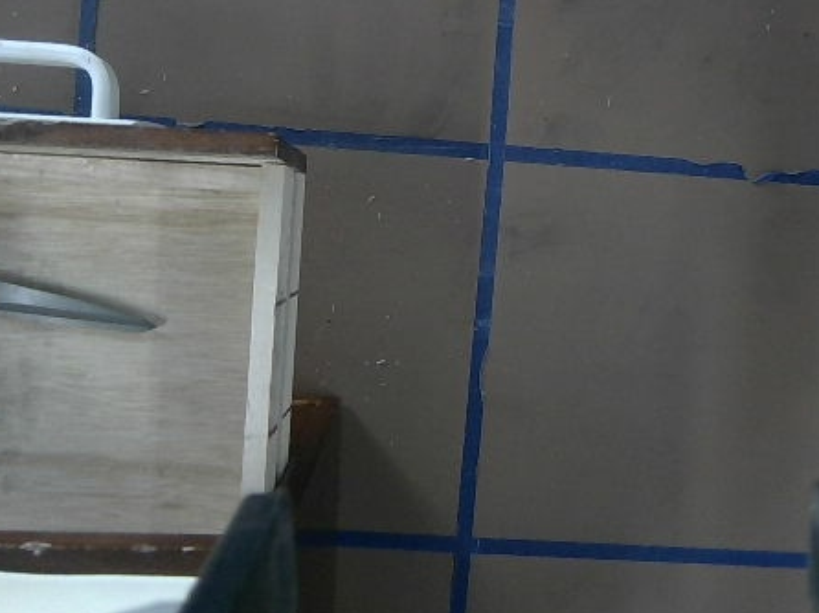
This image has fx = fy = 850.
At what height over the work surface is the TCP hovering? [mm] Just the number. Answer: 354
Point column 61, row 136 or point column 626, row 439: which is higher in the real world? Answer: point column 61, row 136
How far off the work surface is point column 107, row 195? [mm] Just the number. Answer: 123
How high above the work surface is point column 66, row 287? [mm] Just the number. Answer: 124
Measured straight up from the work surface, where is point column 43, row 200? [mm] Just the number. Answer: 122
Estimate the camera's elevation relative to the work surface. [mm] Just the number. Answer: 512
